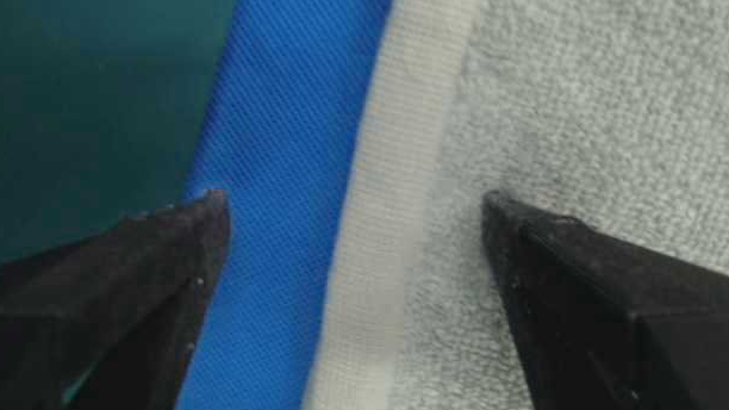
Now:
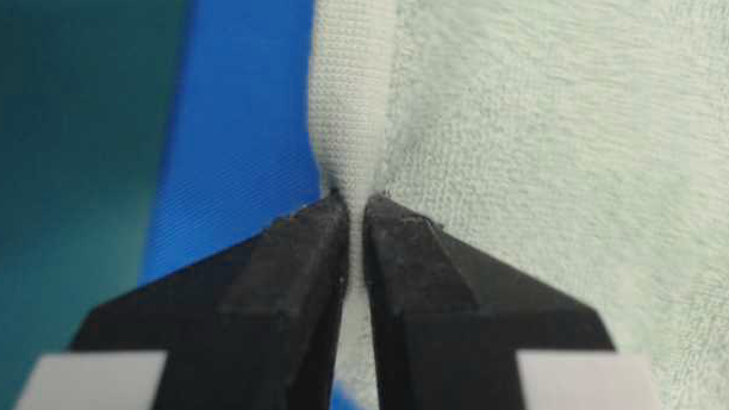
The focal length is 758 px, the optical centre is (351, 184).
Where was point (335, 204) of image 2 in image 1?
on the gripper
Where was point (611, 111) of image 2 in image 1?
out of view
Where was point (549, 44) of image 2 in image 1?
out of view
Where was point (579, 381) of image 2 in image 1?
moved
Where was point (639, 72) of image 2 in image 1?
out of view
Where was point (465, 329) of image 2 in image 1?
on the gripper
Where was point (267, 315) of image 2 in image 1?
on the gripper
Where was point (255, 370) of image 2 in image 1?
on the gripper
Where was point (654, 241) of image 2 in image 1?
out of view
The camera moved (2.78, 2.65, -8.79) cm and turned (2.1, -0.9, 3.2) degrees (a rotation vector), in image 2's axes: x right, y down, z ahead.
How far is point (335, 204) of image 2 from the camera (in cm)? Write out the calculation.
Same point in image 1: it moves with the camera, so can't triangulate
Depth ≈ 14.9 cm
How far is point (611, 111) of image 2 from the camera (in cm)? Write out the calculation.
Same point in image 1: out of view, so can't triangulate
Depth ≈ 20.3 cm
